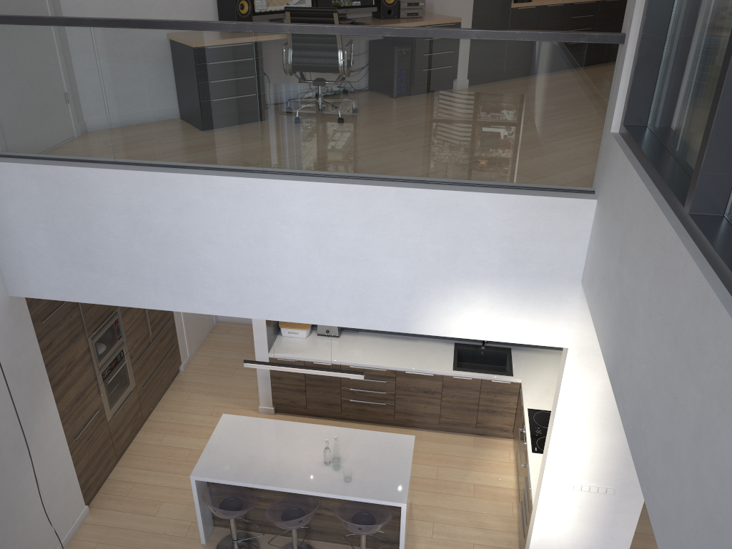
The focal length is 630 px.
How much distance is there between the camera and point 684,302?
7.20ft

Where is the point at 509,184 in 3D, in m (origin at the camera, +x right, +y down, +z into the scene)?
(0.87, -0.54, 3.83)

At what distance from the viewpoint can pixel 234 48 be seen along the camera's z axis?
3.70 m

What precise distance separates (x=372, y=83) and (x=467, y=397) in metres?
4.06

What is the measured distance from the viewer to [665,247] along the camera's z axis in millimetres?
2441

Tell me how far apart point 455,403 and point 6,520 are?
13.9ft

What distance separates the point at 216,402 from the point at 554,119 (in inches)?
211

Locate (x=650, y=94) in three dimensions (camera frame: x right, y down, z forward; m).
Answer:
(1.49, -0.95, 3.32)

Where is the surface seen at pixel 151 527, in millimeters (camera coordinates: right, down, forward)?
(-2007, 2361, 5922)

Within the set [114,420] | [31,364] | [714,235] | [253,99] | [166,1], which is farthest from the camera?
[114,420]

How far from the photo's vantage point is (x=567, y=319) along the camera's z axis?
4094 millimetres

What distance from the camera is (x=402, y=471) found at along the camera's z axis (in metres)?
5.43

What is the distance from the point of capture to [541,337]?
13.7 ft

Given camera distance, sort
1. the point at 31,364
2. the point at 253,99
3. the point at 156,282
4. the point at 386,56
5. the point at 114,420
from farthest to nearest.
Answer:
the point at 114,420, the point at 31,364, the point at 156,282, the point at 253,99, the point at 386,56

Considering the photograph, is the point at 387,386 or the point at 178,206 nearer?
the point at 178,206

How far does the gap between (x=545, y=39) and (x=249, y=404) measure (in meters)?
5.44

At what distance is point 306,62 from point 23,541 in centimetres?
442

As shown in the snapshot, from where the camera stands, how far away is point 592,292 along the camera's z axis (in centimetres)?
363

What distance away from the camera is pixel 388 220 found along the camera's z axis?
396 centimetres

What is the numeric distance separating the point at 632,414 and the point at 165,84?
316 cm

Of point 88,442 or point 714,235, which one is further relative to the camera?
point 88,442

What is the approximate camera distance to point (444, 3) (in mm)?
6901

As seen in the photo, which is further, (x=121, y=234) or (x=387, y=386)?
(x=387, y=386)
